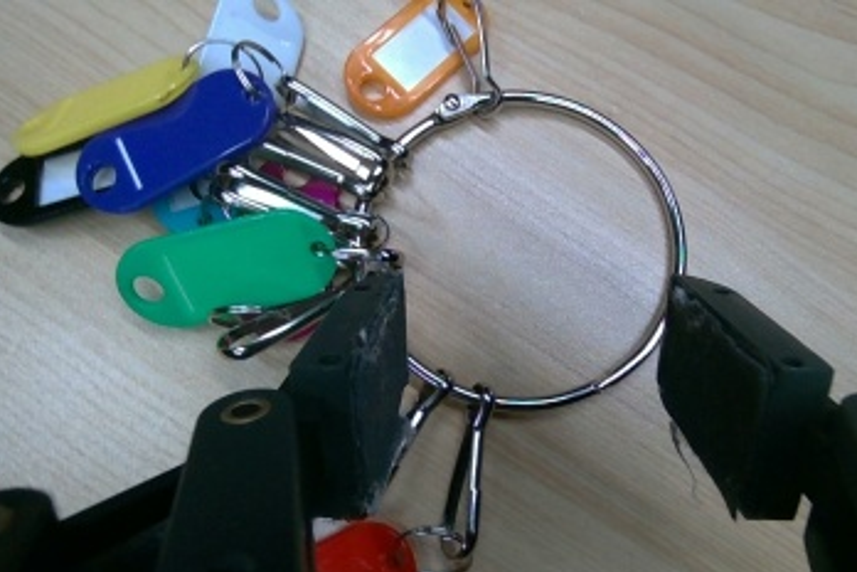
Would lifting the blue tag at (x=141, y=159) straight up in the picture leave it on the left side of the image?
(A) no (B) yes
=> B
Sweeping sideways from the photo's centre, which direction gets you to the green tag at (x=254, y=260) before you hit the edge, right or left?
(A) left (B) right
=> A
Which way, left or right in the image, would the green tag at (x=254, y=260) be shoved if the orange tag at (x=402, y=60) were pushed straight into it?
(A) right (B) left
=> B
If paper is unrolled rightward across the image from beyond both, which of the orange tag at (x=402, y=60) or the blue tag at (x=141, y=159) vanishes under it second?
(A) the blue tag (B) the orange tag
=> B
